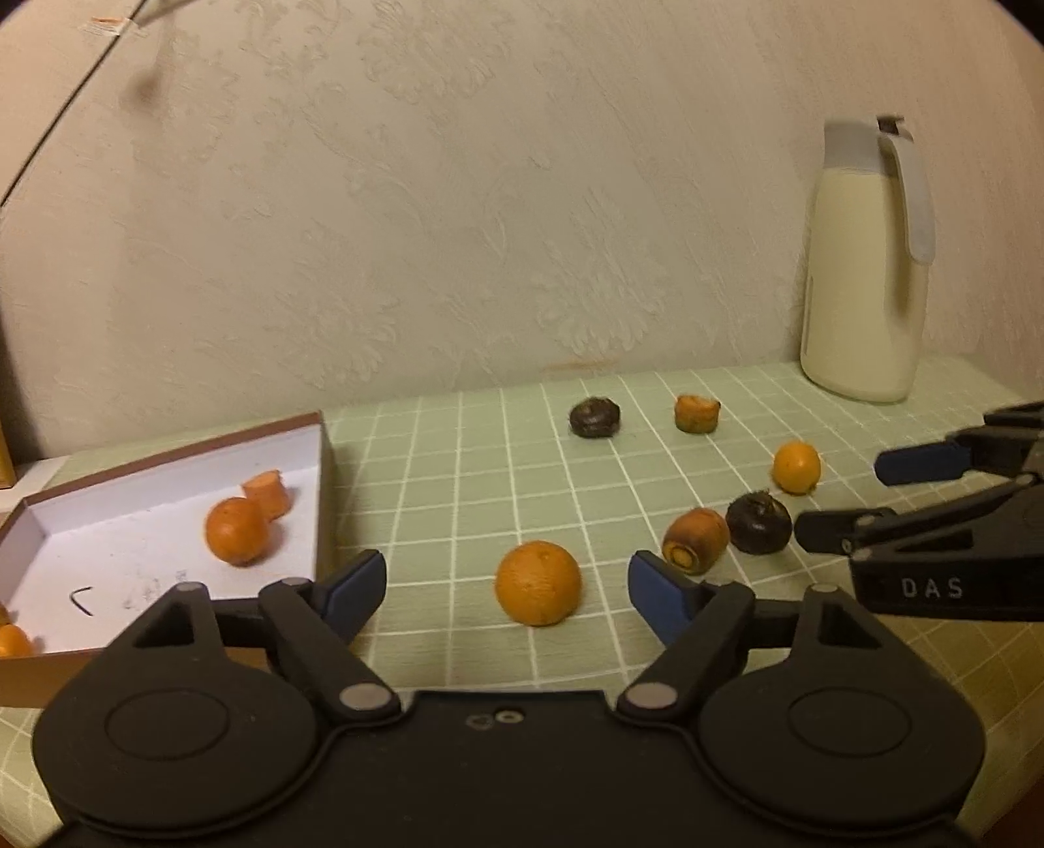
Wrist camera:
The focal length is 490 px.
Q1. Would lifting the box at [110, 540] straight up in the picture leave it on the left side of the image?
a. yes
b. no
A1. a

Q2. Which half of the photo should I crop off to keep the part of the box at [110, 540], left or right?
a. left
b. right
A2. b

